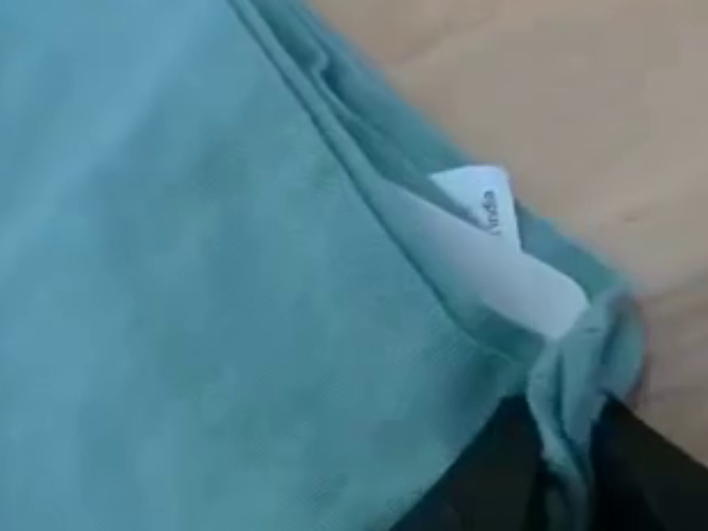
* **true distance the white label located at (485, 232) to the teal napkin located at (104, 280):** 0.073 meters
* **the teal napkin located at (104, 280) depth value:** 0.147 meters
* **sensor-to-white label located at (485, 232) distance:** 0.113 meters
* **depth reading for the surface at (28, 135):** 0.162 meters
* **the surface at (121, 17) compared to the surface at (478, 405), nearer:** the surface at (478, 405)
* **real distance the surface at (42, 472) to the surface at (478, 405):** 0.084 meters
* **distance from camera to the surface at (441, 148):** 0.119 meters
* **the surface at (121, 17) distance from the surface at (441, 148):** 0.074 meters
